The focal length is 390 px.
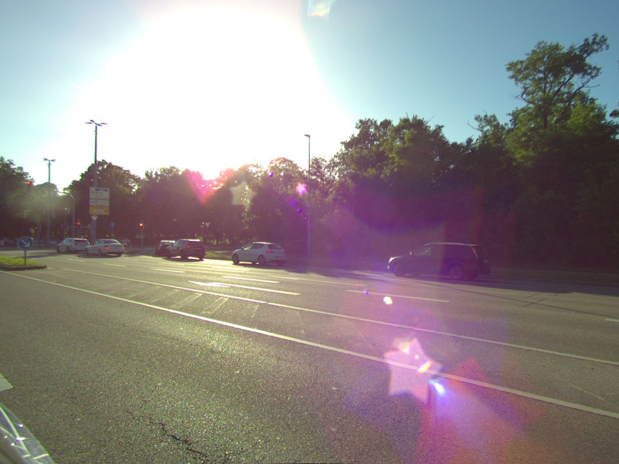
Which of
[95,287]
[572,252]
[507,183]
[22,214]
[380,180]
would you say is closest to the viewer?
[95,287]

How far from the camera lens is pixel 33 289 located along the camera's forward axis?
11.0 m

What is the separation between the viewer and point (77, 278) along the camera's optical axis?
45.2ft

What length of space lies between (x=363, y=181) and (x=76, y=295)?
84.6 feet

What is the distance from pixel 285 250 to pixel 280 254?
1.59ft

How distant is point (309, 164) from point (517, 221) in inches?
1232

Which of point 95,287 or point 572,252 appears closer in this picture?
point 95,287

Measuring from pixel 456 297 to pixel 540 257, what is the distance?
1544 cm

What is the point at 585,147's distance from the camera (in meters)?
23.0

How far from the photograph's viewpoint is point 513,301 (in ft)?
28.7

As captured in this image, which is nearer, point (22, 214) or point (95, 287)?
point (95, 287)

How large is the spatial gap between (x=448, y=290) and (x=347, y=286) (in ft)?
9.50

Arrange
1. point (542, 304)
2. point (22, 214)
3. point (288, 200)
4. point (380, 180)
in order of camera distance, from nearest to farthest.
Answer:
point (542, 304)
point (380, 180)
point (288, 200)
point (22, 214)

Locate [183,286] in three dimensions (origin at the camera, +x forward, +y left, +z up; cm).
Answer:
(1135, 366, -155)

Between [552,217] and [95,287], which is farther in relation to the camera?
[552,217]

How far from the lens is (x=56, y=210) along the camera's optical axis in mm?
67370

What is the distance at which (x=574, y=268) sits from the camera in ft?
64.4

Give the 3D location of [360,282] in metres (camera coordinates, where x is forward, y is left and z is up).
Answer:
(13.42, -1.79, -1.69)

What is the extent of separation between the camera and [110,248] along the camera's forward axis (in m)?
32.4

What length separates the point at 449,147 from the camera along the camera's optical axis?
30845 mm

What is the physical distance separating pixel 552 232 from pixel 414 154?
37.8ft

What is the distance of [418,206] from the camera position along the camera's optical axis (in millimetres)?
30716

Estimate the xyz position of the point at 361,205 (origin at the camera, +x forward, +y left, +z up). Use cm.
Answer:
(3221, -433, 220)
